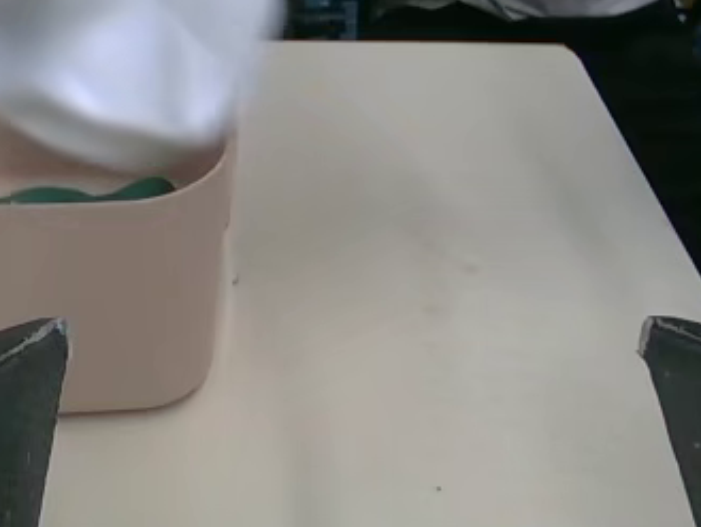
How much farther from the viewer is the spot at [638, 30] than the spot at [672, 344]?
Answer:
0.909 metres.
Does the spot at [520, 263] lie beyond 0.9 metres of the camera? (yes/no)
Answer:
No.
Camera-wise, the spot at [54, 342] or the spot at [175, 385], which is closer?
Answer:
The spot at [54, 342].
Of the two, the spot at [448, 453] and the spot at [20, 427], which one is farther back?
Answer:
The spot at [448, 453].
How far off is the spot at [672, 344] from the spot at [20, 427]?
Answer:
0.070 metres.
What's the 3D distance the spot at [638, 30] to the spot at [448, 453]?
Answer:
0.831 metres.
